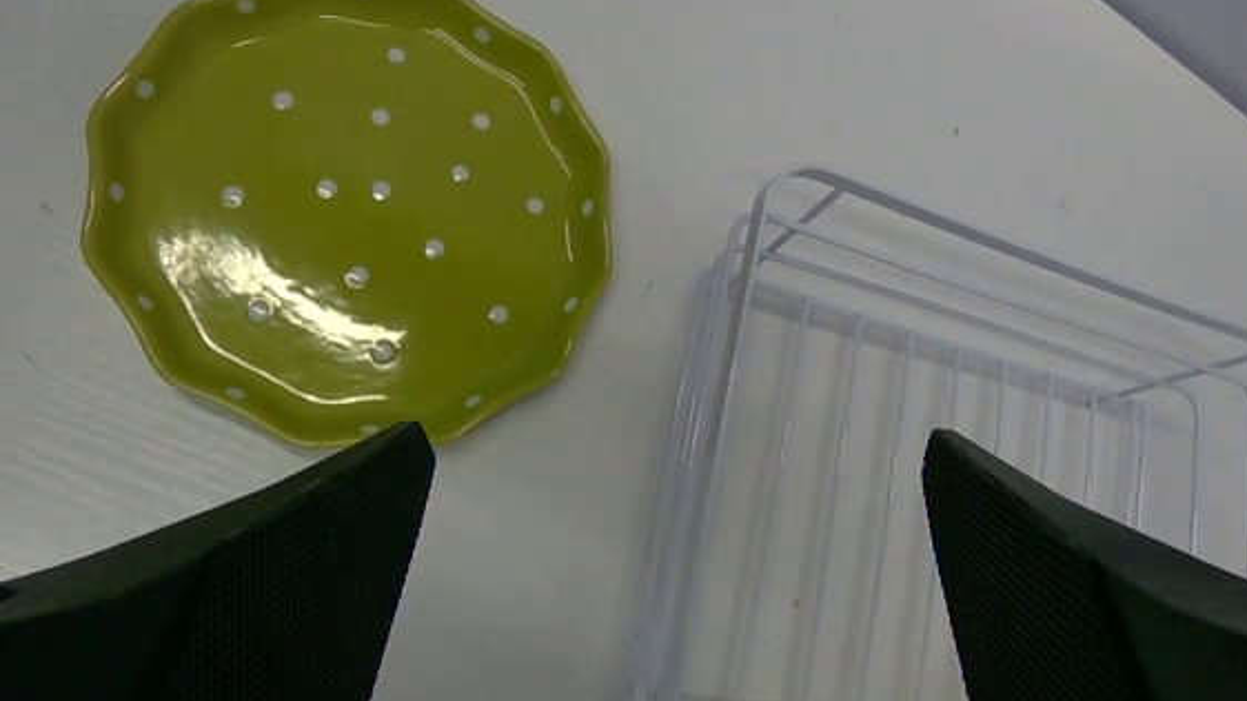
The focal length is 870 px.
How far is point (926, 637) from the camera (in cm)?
42.5
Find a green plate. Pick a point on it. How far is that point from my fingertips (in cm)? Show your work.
Where the fingertips would meet: at (672, 441), depth ≈ 14.9 cm
Green plate: at (345, 200), depth ≈ 34.7 cm
Forward = object depth - fingertip depth = 34.7 - 14.9 = 19.8 cm
Right of the fingertips ≈ -13.9 cm
Down from the fingertips ≈ -7.3 cm
Total distance = √(forward² + right² + down²) = √(19.8² + (-13.9)² + (-7.3)²) = 25.3 cm
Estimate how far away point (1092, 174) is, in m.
0.517
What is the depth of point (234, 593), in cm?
9.0
